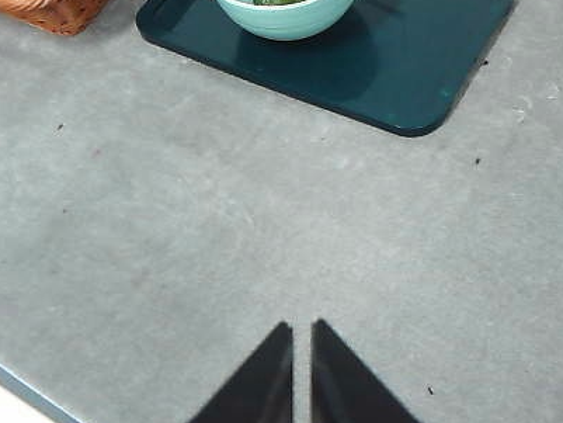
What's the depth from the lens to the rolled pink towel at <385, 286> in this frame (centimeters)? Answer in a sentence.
I can't answer that: there isn't a rolled pink towel in the photo.

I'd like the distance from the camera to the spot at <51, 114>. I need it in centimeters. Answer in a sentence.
The z-distance from the camera to the spot at <51, 114> is 48.5cm.

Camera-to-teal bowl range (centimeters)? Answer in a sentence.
The range from the camera to the teal bowl is 42.2cm.

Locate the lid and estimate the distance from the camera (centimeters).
The camera can't see the lid from here.

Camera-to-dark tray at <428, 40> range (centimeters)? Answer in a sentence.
The camera is separated from the dark tray at <428, 40> by 45.7cm.

